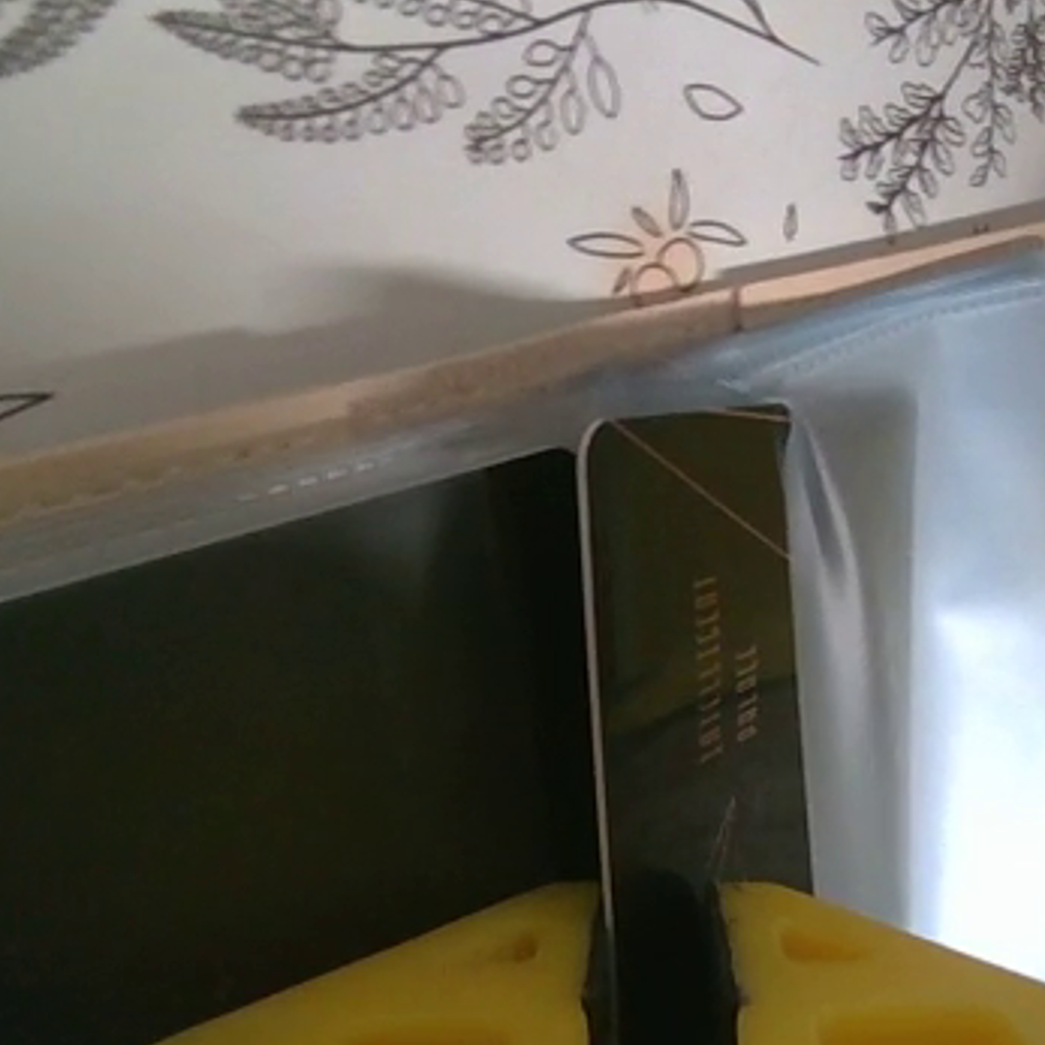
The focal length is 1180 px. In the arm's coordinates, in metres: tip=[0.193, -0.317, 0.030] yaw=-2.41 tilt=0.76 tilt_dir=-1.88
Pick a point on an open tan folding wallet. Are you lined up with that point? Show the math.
Open tan folding wallet: pixel (118, 492)
Going straight down, the gripper lands at: (662, 937)
Offset right in the picture ~ -0.035 m
Offset up in the picture ~ 0.038 m
Picture right, in the arm's axes = (cos(yaw), sin(yaw)) = (cos(-2.41), sin(-2.41)) = (-0.744, -0.668)
Picture up, in the arm's axes = (-sin(yaw), cos(yaw)) = (0.668, -0.744)
Move = offset right * picture right + offset up * picture up = -0.035 * (-0.744, -0.668) + 0.038 * (0.668, -0.744) = (0.051, -0.005) m
Goal = tip + move = (0.193, -0.317) + (0.051, -0.005) = (0.244, -0.322) m
Distance to move = sqrt(0.051**2 + (-0.005)**2) = 0.051 m
Lined up (within 0.02 m)? 0.051 >= 0.02, so no
